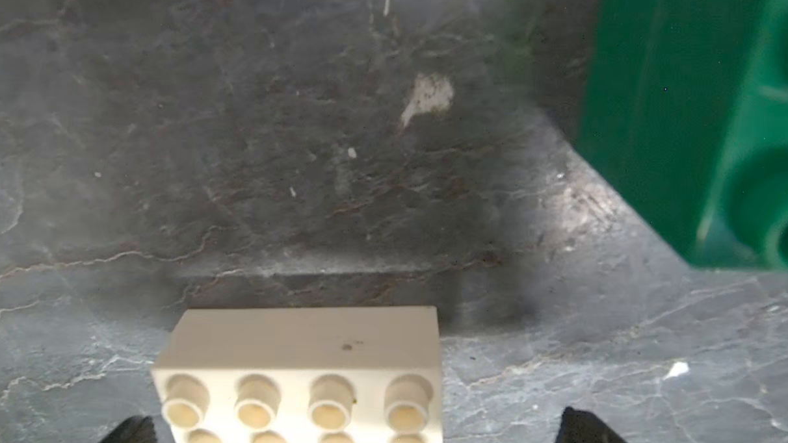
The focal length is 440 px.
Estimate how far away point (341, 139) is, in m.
0.09
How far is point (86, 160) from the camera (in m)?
0.10
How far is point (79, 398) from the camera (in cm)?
13.0
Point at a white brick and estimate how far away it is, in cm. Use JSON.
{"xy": [297, 399], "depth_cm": 9.4}
